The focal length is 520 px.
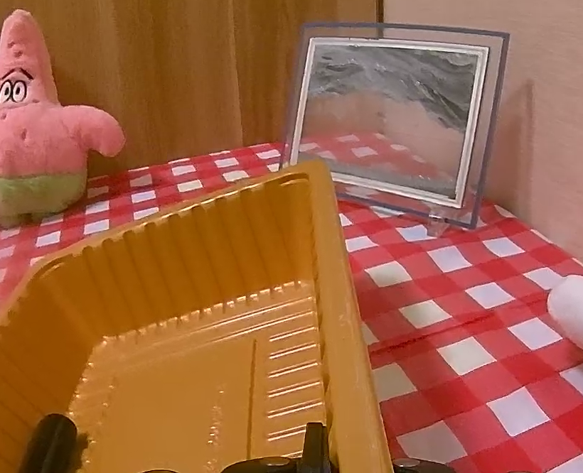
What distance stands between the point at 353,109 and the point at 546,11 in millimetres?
199

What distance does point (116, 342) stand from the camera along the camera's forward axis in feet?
1.015

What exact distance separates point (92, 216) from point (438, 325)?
0.392 m

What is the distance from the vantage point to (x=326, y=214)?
0.727ft

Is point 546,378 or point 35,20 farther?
point 35,20

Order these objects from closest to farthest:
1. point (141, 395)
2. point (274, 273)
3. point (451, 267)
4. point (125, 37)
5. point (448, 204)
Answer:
point (141, 395) → point (274, 273) → point (451, 267) → point (448, 204) → point (125, 37)

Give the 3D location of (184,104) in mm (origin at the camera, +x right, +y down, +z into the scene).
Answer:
(-139, -172, 666)

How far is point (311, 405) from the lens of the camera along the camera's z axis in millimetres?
214

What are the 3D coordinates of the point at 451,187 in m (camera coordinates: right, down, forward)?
(0.134, -0.043, 0.435)

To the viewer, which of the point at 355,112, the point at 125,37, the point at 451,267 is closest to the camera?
the point at 451,267

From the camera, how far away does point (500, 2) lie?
0.437 meters

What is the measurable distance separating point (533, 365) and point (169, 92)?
542mm

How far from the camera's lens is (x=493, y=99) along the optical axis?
402mm

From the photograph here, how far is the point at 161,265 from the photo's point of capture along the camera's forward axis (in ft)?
1.000

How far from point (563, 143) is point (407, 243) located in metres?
0.159

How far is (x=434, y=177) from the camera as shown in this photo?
44.6 cm

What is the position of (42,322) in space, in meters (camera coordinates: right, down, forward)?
(-0.144, 0.045, 0.279)

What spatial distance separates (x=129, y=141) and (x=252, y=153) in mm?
161

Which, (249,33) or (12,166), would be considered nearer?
(12,166)

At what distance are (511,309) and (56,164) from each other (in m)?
0.466

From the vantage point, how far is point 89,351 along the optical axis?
0.304m

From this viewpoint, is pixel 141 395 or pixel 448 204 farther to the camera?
pixel 448 204

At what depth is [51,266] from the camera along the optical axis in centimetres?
31.5
